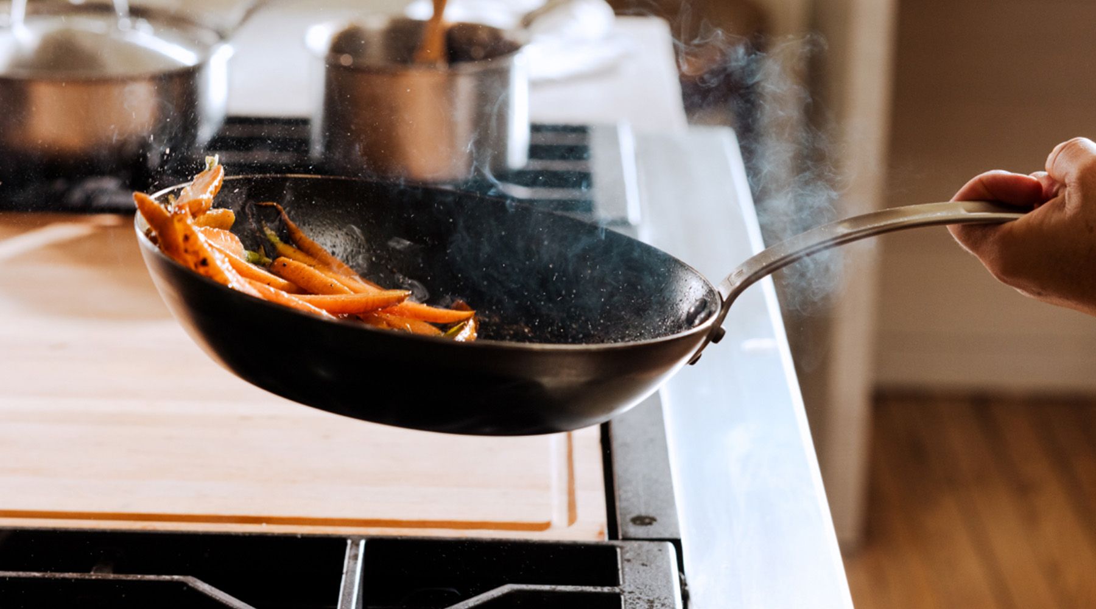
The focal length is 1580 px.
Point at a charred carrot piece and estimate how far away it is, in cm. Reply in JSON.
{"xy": [319, 266], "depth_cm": 86.7}
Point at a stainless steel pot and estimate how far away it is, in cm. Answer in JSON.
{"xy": [418, 101], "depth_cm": 108.0}
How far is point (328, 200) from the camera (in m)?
0.918
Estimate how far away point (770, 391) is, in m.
0.933
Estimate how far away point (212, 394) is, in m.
0.922
